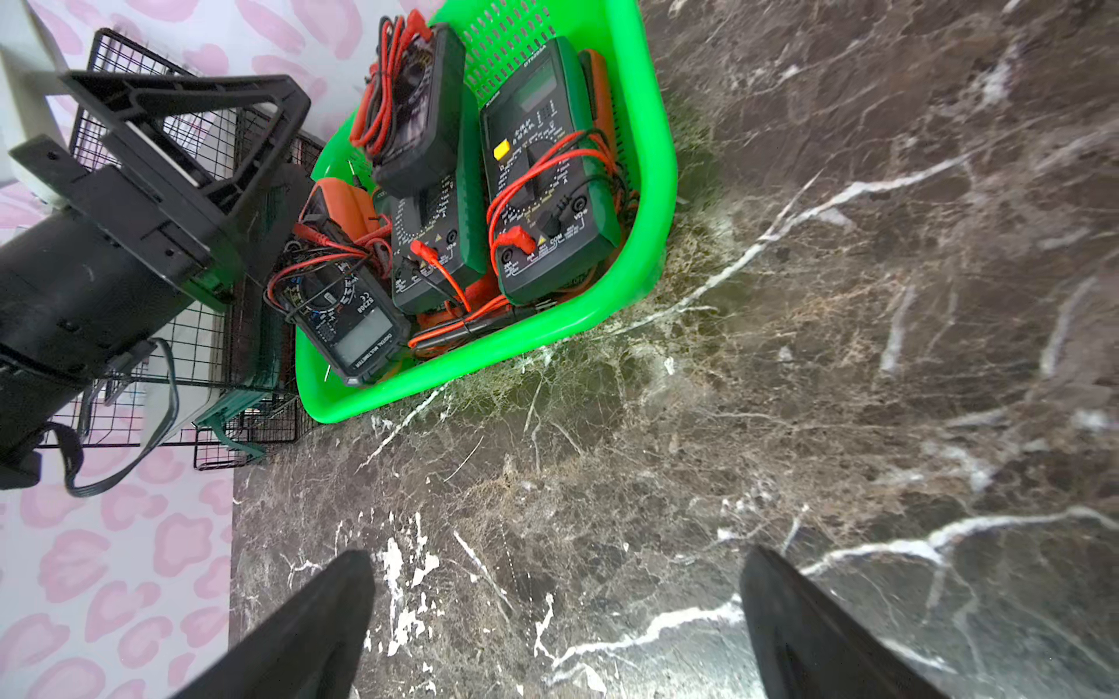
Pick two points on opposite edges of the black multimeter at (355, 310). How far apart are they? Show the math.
Actual size ~ 6.8 cm
Edge pixels: (312, 343), (384, 290)
Size in the image = sqrt((384 - 312)**2 + (343 - 290)**2) = 89 px
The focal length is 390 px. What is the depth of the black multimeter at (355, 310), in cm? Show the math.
Distance from the camera = focal length * actual size / size in the image = 390 * 6.8 / 89 = 29.8 cm
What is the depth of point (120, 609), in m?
0.590
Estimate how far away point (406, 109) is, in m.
0.276
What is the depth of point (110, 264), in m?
0.172
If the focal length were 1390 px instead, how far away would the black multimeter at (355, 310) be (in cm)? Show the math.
Distance from the camera = focal length * actual size / size in the image = 1390 * 6.8 / 89 = 106.2 cm
